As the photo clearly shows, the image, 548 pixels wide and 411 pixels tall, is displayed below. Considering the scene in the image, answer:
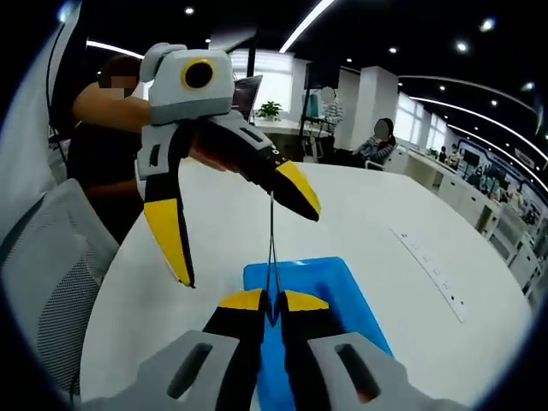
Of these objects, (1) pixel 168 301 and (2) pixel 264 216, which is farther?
(2) pixel 264 216

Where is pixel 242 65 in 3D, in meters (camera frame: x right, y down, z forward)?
(-0.759, -3.386, 3.231)

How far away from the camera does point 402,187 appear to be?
2.138 feet

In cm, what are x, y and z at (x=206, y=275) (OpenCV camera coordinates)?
(-9.4, 9.2, 22.7)

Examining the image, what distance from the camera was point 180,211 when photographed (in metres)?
0.10

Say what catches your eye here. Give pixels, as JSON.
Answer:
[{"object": "tweezers", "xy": [271, 235]}]

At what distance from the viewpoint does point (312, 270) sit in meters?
0.21

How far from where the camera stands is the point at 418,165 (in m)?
2.37

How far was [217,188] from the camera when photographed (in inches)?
17.76

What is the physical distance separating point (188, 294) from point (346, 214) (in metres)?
0.36

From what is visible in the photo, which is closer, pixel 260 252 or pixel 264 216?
pixel 260 252

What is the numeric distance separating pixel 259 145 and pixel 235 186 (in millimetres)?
347

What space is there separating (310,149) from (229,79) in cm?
234.4

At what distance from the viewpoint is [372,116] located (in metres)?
3.27

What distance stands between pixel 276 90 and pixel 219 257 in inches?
175.68

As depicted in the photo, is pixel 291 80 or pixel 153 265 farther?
pixel 291 80

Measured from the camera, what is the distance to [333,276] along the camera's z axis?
0.21 meters

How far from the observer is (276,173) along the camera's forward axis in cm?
13.0
